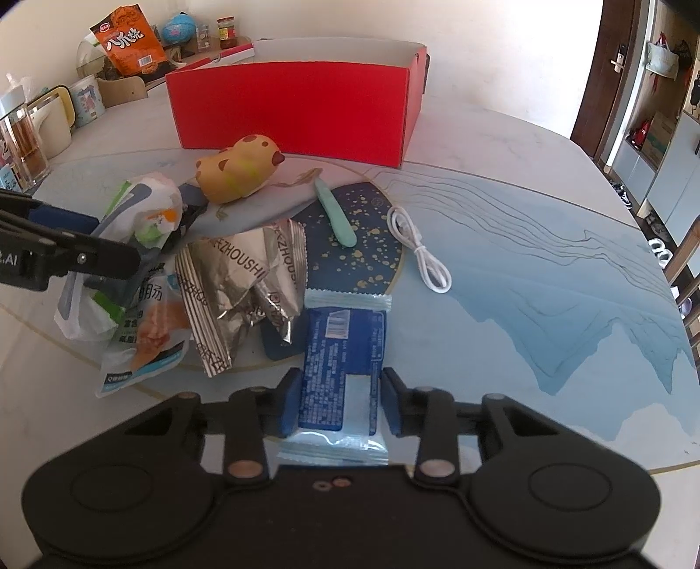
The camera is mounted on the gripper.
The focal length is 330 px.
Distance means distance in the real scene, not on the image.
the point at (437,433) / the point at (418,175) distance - 28.6 centimeters
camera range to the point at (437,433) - 7.0 centimeters
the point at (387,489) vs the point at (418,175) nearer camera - The point at (387,489)
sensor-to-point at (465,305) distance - 20.4 centimeters
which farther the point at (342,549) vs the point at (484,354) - The point at (484,354)
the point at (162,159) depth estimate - 34.6 centimeters
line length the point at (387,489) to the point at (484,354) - 15.0 centimeters
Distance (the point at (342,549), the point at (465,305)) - 18.7 centimeters
